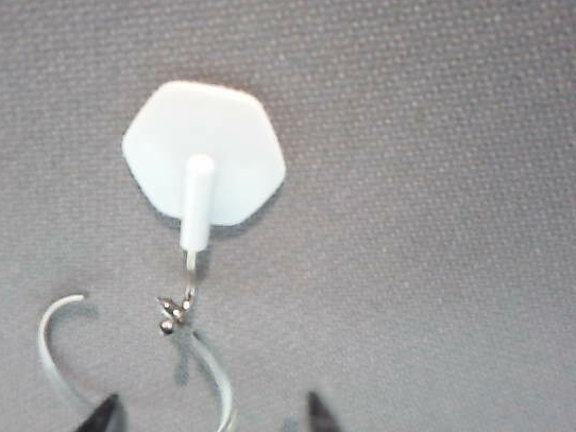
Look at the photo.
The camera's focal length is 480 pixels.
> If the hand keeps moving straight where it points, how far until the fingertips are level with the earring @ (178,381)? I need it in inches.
1.1
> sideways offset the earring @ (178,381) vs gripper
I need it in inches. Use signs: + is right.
-0.6
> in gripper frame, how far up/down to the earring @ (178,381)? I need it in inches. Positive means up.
-1.2
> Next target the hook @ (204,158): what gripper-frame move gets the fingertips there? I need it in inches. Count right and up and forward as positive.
[-0.1, 1.6, 0.9]
